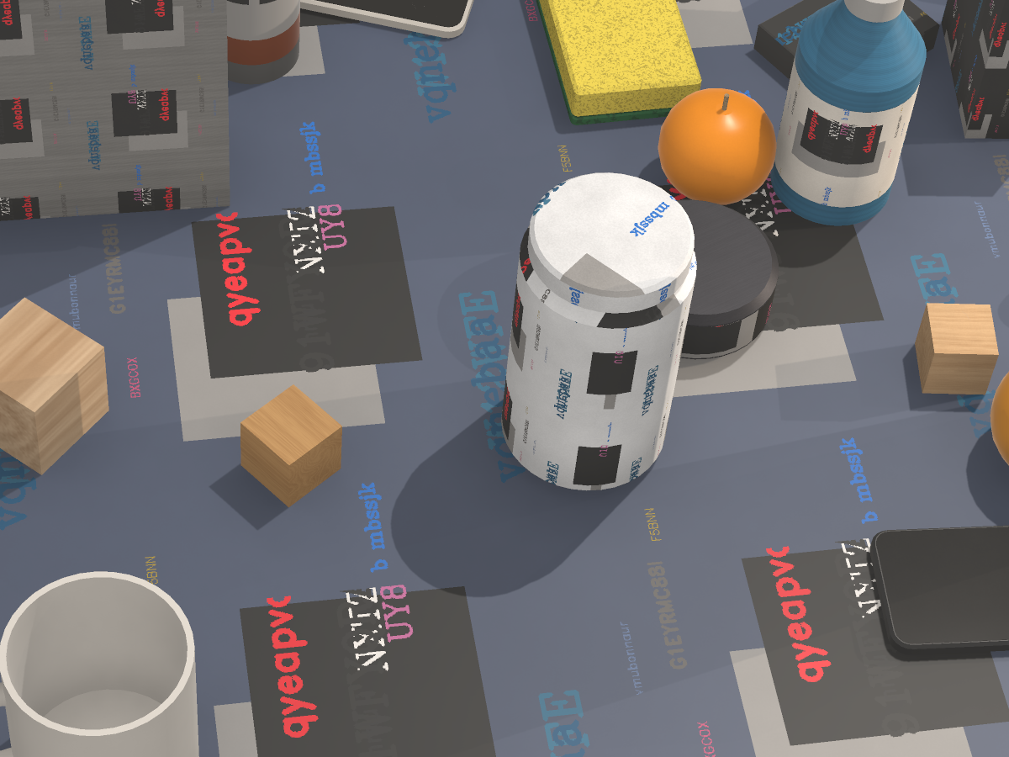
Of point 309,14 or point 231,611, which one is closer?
point 231,611

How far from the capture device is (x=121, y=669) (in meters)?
1.224

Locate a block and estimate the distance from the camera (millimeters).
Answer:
(291, 445), 1292 millimeters

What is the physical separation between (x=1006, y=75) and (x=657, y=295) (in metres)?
0.335

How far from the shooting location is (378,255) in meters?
1.415

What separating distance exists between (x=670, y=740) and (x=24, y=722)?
0.301 m

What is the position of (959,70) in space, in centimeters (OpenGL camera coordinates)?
(25.4, 17.2, -150.8)

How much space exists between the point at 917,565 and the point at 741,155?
0.244 m

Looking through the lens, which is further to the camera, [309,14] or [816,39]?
[309,14]

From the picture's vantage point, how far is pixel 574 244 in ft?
4.028

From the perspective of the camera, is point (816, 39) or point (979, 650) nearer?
point (979, 650)

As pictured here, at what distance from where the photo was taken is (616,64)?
1.476 meters

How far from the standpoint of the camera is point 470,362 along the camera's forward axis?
4.512 ft

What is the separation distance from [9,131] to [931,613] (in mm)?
514

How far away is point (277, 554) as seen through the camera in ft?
4.248

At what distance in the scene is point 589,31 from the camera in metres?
1.490

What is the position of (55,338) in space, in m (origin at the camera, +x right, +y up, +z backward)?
(-0.216, 0.019, -1.303)

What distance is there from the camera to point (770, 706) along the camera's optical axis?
4.138 ft
